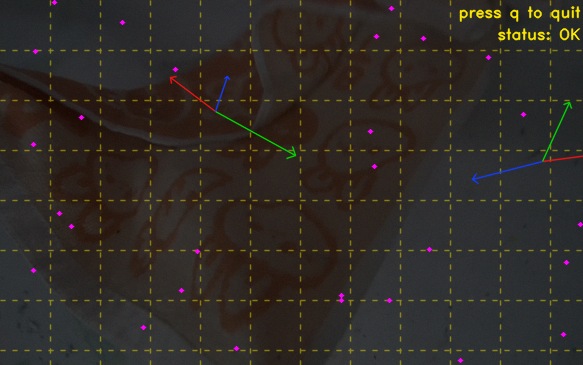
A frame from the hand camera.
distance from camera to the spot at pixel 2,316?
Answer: about 28.3 cm
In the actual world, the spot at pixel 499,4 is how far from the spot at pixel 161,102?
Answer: about 21.8 cm
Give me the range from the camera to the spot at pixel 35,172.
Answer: about 16.3 cm
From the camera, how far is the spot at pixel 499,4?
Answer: about 24.1 cm
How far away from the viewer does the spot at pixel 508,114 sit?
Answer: about 24.7 cm
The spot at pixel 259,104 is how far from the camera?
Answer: about 24.3 cm
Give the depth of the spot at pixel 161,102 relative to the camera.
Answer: about 24.8 cm
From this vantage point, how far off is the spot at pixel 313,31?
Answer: about 25.0 cm
